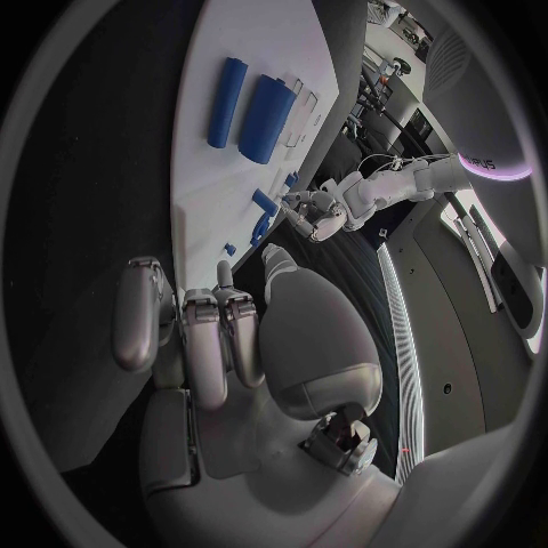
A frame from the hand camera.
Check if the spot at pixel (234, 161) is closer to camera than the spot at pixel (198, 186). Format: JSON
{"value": false}
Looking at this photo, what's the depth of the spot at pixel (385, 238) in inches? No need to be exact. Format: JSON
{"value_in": 133}
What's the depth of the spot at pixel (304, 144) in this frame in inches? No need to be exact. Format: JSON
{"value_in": 11}
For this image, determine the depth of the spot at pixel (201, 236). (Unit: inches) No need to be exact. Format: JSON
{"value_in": 6}
